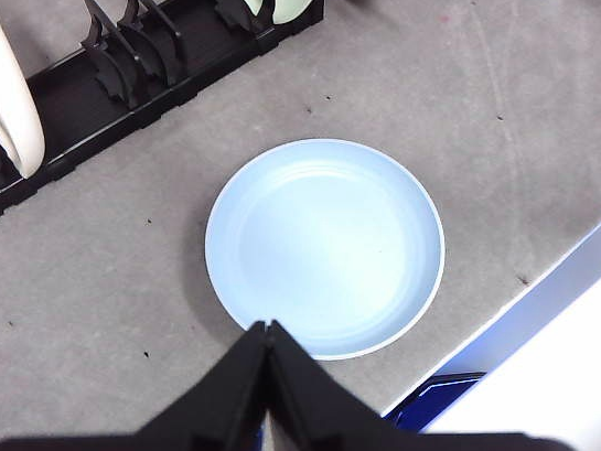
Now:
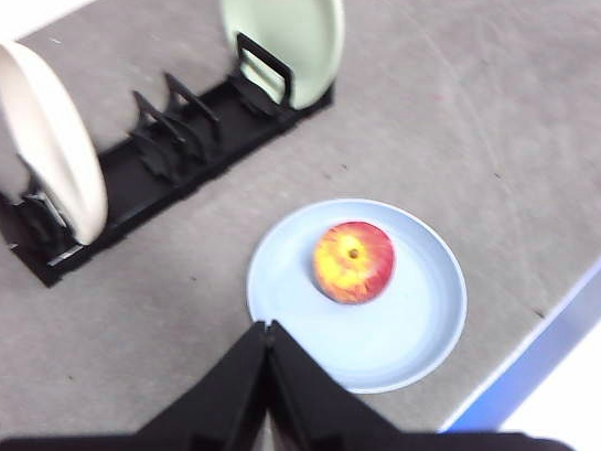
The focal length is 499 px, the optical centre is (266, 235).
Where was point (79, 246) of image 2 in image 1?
[19, 178]
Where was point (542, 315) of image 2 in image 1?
[525, 282]
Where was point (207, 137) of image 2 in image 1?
[172, 54]
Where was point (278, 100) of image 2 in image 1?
[256, 12]
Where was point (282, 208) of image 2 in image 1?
[253, 144]
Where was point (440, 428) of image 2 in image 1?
[401, 397]
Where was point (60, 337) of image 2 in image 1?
[0, 279]
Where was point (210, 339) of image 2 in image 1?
[163, 289]
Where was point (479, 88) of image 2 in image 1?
[491, 9]
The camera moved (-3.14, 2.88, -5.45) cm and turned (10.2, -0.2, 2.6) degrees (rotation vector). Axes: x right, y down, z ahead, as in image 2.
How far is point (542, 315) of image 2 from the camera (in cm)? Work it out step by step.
Match in image 1: (525, 282)
Lens distortion: small
With the camera's turn undone = (525, 282) rotated by (-10.2, 0.2, -2.6) degrees = (539, 362)
Shift in y = 362 − 315 = 47 px
Pixels from centre = 362 − 235 = 127 px
Depth = (focal length × move down − pixels from centre × move ahead) / shift = (499 × 2.88 − 127 × (-5.45)) / 47 = (1437.12 − (-692.15)) / 47 = 2129.27 / 47 = 45.3 cm
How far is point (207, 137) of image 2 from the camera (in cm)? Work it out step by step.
Match in image 1: (172, 54)
Lens distortion: small
With the camera's turn undone = (172, 54) rotated by (-10.2, 0.2, -2.6) degrees = (172, 154)
Shift in x = 172 − 207 = -35 px
Pixels from centre = 172 − 266 = -94 px
Depth = (focal length × move right − pixels from centre × move ahead) / shift = (499 × (-3.14) − (-94) × (-5.45)) / (-35) = (-1566.86 − 512.3) / (-35) = -2079.16 / (-35) = 59.4 cm
